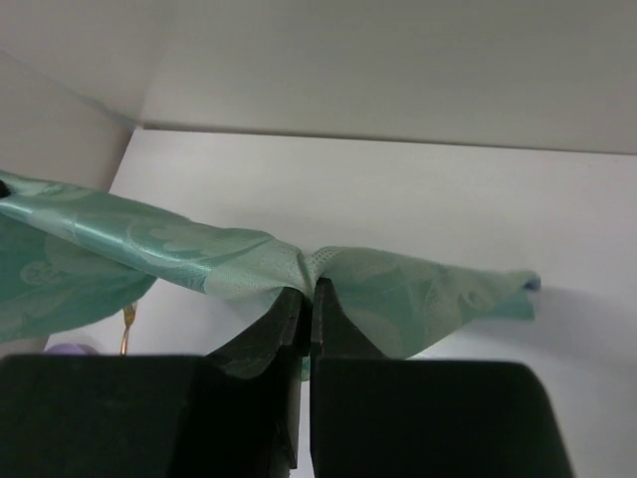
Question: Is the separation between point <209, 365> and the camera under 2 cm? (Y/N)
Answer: N

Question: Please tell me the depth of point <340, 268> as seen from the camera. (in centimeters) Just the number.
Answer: 15.9

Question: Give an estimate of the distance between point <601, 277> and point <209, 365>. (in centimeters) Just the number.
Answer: 48.1

